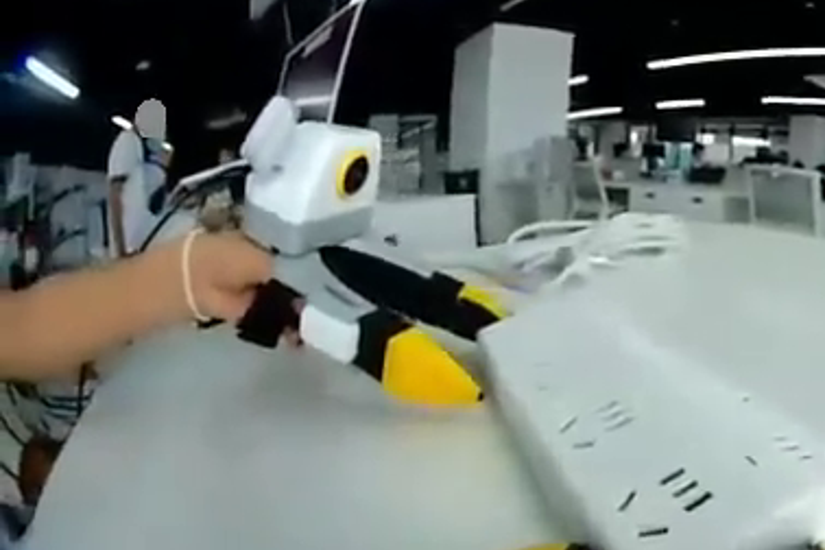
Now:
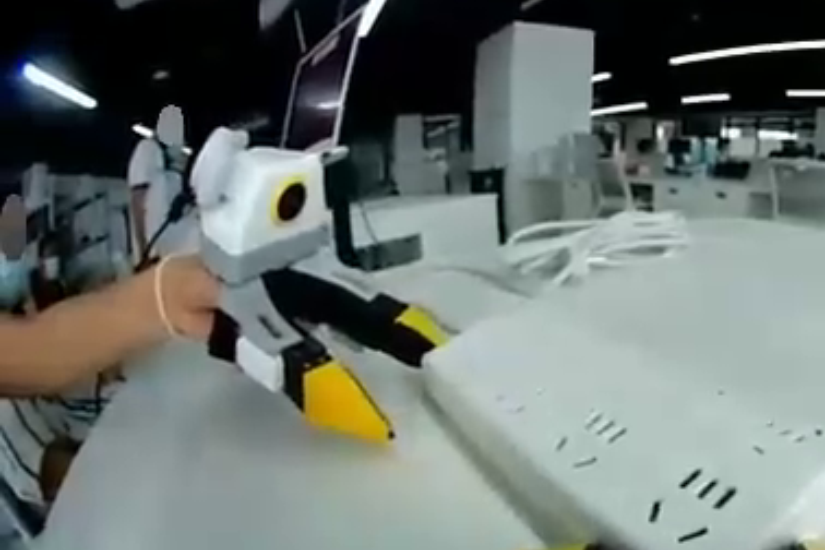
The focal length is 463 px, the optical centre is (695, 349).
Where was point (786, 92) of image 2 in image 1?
[762, 99]
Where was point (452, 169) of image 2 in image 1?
[427, 170]
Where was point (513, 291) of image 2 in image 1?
[517, 289]
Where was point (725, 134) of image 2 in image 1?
[700, 139]
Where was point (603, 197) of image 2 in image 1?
[578, 201]
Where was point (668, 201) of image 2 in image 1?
[646, 205]
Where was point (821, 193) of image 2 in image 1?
[798, 199]
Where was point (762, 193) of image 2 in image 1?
[739, 198]
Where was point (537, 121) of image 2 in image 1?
[514, 123]
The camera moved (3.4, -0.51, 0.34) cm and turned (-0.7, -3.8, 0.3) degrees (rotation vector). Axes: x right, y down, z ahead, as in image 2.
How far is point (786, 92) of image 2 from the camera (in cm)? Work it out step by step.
Match in image 1: (762, 99)
Lens distortion: too large to triangulate
Depth: about 458.6 cm
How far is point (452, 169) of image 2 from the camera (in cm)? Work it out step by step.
Match in image 1: (427, 170)
Lens distortion: too large to triangulate
Depth: about 447.7 cm
